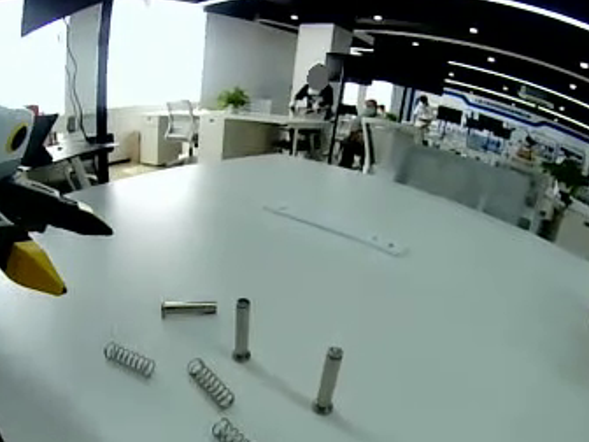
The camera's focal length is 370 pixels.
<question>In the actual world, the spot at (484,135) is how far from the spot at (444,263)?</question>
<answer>roughly 5.519 m</answer>
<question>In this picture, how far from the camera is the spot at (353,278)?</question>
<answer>roughly 0.491 m</answer>
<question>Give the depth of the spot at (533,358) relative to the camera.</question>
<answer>roughly 0.360 m</answer>
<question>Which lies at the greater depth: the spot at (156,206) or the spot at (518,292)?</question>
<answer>the spot at (156,206)</answer>
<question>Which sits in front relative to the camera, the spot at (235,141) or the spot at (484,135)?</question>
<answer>the spot at (235,141)</answer>
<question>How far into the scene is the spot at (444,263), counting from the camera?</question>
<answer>roughly 0.594 m</answer>
